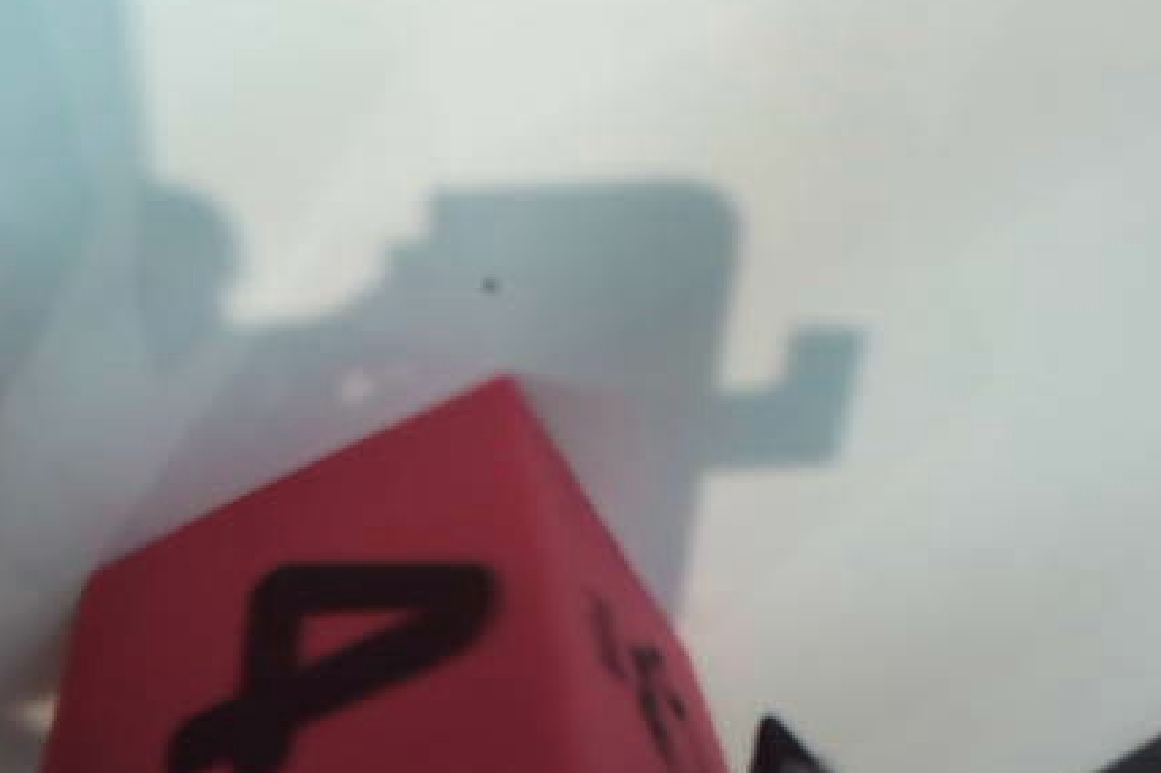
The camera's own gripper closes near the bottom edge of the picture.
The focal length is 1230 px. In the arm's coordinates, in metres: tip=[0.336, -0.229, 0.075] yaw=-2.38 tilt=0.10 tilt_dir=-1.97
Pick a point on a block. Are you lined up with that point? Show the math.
Block: pixel (391, 687)
Where the gripper would land: (353, 761)
Error right in the image ≈ 0.004 m
Error up in the image ≈ 0.001 m
Image right, in the arm's axes = (cos(yaw), sin(yaw)) = (cos(-2.38), sin(-2.38)) = (-0.724, -0.690)
Image up, in the arm's axes = (-sin(yaw), cos(yaw)) = (0.690, -0.724)
Move = error right * image right + error up * image up = 0.004 * (-0.724, -0.690) + 0.001 * (0.690, -0.724) = (-0.002, -0.003) m
Goal = tip + move = (0.336, -0.229) + (-0.002, -0.003) = (0.334, -0.232) m
Length of the move = sqrt((-0.002)^2 + (-0.003)^2) = 0.004 m
Lined up (within 0.02 m)? 0.004 < 0.02, so yes
